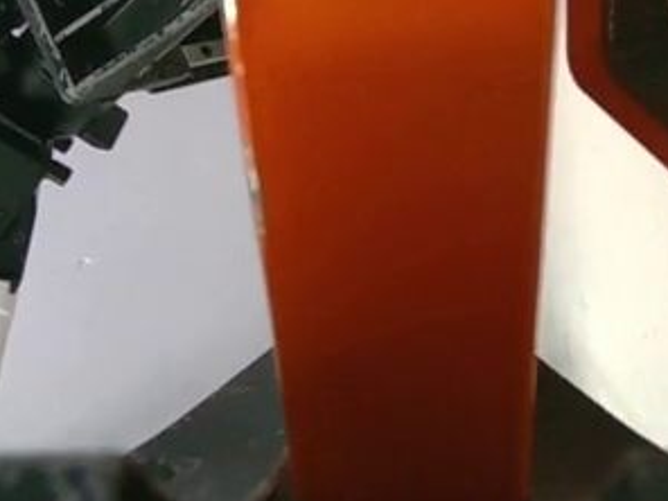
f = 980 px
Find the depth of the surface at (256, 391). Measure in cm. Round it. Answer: 9 cm
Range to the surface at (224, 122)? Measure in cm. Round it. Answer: 82 cm
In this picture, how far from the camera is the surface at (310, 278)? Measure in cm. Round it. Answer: 6 cm
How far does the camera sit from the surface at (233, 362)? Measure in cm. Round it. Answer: 95 cm
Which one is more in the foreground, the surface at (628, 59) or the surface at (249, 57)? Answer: the surface at (249, 57)
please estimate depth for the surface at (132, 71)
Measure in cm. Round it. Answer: 38 cm
